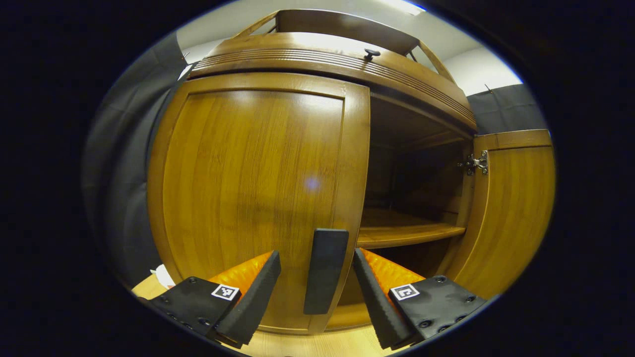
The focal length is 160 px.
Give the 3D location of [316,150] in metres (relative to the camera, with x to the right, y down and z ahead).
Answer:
(-0.001, -0.033, 0.150)

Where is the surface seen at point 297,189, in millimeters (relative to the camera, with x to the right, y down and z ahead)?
(-18, 9, 148)

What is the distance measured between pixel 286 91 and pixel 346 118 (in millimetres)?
73

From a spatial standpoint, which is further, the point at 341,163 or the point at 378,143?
the point at 378,143

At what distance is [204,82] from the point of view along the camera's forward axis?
0.12m

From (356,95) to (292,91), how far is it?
73 millimetres

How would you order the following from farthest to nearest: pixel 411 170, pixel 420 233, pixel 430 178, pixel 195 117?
pixel 411 170
pixel 430 178
pixel 420 233
pixel 195 117

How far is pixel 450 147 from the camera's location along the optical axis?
0.26 m

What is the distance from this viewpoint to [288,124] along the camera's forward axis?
14.7cm

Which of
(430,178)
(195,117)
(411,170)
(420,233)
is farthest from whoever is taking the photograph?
(411,170)

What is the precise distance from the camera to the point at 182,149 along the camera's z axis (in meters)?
0.13

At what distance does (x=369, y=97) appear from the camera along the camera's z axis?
15.7cm

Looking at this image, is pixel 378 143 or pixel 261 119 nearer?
pixel 261 119

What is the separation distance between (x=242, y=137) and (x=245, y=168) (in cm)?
3.6

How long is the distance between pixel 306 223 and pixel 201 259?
0.15m

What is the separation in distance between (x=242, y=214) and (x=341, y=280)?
133mm

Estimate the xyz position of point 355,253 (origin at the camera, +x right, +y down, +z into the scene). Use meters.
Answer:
(0.039, 0.084, 0.143)

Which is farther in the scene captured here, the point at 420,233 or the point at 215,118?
the point at 420,233

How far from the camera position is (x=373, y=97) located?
0.17 m

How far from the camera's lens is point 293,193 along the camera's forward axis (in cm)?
14.7

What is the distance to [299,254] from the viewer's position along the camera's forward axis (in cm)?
14.6

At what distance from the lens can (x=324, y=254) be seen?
139 mm

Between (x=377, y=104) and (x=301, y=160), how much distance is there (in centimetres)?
15.0
